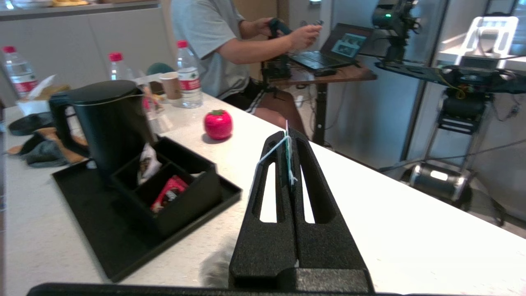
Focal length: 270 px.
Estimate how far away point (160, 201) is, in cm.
45.5
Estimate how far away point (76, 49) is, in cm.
180.7
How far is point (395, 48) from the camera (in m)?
1.211
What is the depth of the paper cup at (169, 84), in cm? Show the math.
Real span ≈ 9.8 cm
Edge pixels: (167, 72), (173, 99)
Span in pixels = √((173 − 167)² + (99 − 72)²) = 28 px
Distance = focal length × real span / span in pixels = 270 × 9.8 / 28 = 94.5 cm
